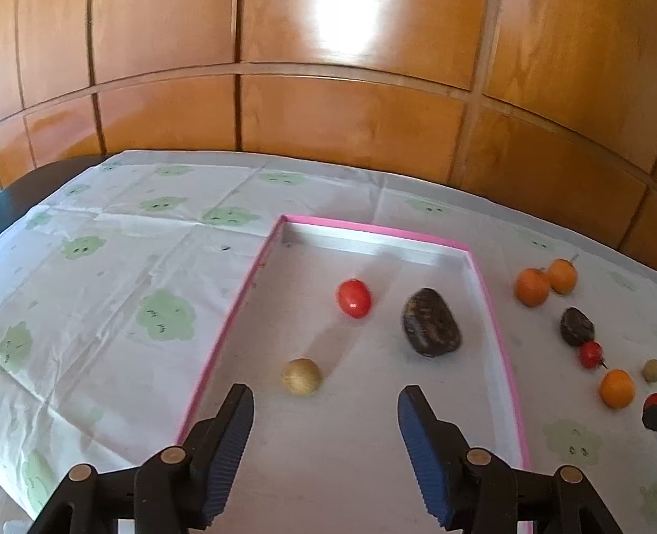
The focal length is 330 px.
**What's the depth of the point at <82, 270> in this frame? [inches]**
Close to 11.1 inches.

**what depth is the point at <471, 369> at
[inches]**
The camera is 8.7 inches from the point at <471, 369>.

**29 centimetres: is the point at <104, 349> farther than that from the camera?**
Nope

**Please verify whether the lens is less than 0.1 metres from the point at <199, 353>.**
Nope

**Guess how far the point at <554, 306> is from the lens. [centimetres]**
29.9 centimetres.

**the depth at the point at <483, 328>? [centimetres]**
The camera is 23.8 centimetres from the point at <483, 328>.

